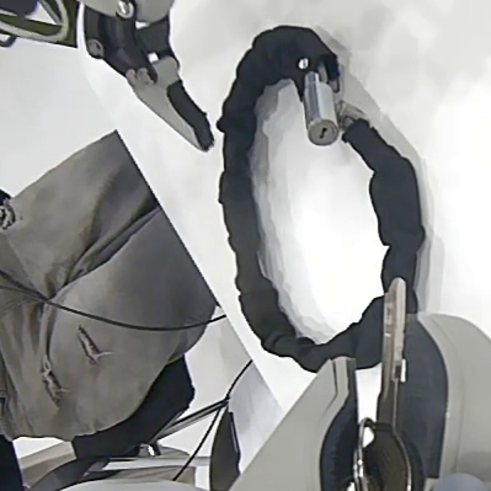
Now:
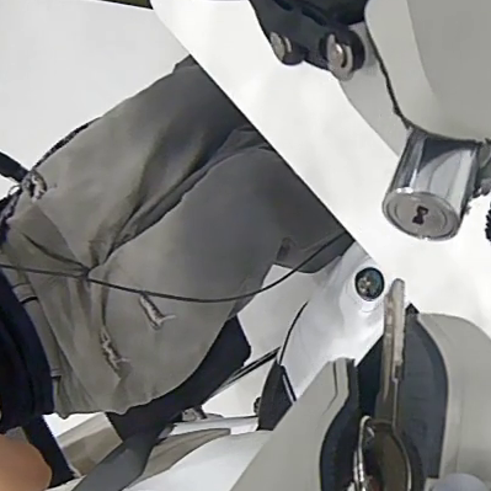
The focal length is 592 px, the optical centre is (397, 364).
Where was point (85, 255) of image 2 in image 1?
[42, 285]
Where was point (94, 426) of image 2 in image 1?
[57, 450]
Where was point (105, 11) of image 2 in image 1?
hidden
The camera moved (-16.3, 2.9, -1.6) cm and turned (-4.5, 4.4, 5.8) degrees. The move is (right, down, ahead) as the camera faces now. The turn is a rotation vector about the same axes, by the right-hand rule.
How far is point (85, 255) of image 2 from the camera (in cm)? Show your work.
Match in image 1: (42, 285)
Lens distortion: small
Corrected for the turn = (42, 285) rotated by (4.5, -4.4, -5.8) degrees = (-37, 273)
Parallax in x = -37 - 85 = -122 px
Pixels from centre = -37 - 397 = -434 px
Depth = (focal length * move right - pixels from centre * move ahead) / parallax = (592 * (-16.3) - (-434) * (-1.6)) / (-122) = (-9649.6 - 694.4) / (-122) = -10344 / (-122) = 84.8 cm
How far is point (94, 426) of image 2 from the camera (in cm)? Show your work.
Match in image 1: (57, 450)
Lens distortion: small
Corrected for the turn = (57, 450) rotated by (4.5, -4.4, -5.8) degrees = (7, 443)
Parallax in x = 7 - 94 = -87 px
Pixels from centre = 7 - 397 = -390 px
Depth = (focal length * move right - pixels from centre * move ahead) / parallax = (592 * (-16.3) - (-390) * (-1.6)) / (-87) = (-9649.6 - 624) / (-87) = -10273.6 / (-87) = 118.1 cm
